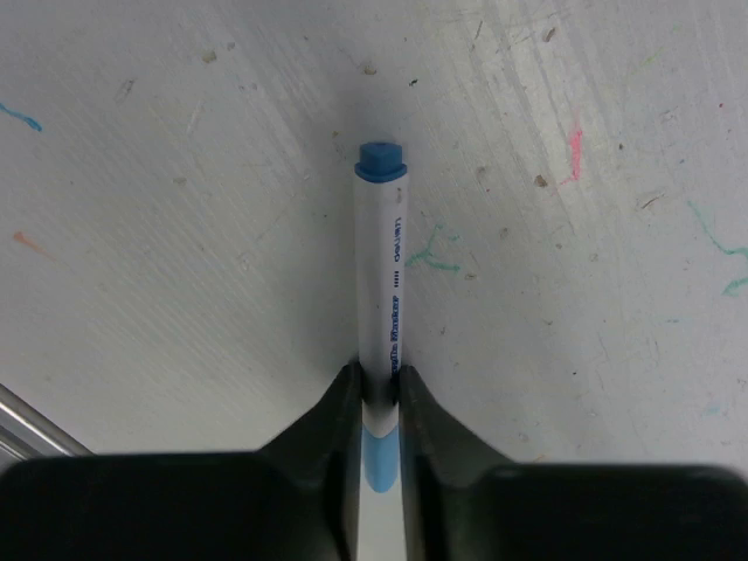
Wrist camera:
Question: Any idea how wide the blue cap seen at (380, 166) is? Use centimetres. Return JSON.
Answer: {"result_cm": 1.0}

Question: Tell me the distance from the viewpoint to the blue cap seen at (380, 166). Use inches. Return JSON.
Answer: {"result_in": 4.2}

